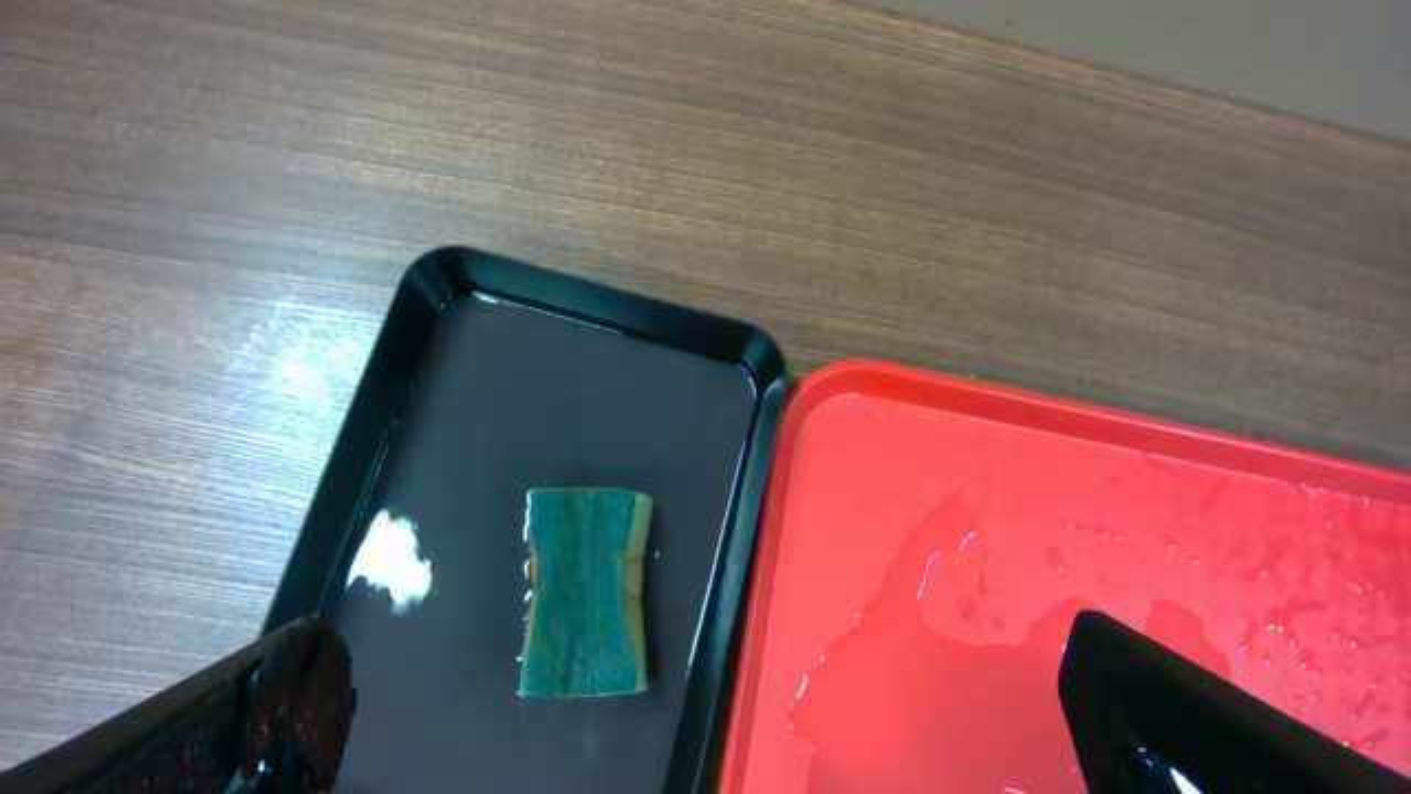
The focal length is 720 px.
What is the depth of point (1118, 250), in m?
0.429
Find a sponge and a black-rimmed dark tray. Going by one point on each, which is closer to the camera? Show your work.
Sponge: at (585, 521), depth ≈ 32.4 cm
Black-rimmed dark tray: at (552, 382), depth ≈ 36.8 cm
Compare the depths: 32.4 < 36.8
Closer to the camera: sponge
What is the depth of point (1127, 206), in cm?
43.9
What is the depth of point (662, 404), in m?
0.370
